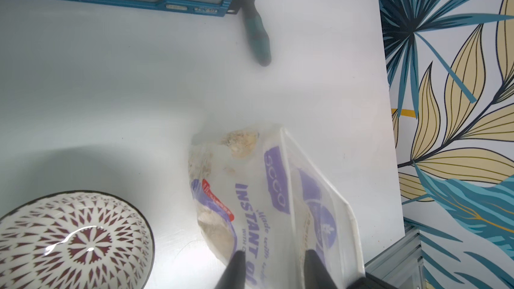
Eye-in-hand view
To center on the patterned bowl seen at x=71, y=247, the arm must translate left.
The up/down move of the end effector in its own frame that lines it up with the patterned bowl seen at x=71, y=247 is 8.3cm down.
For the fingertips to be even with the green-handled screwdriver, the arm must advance 25.9cm.
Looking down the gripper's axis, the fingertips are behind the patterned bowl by 6.8cm.
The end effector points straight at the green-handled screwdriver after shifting 2.0cm to the left and 8.0cm up.
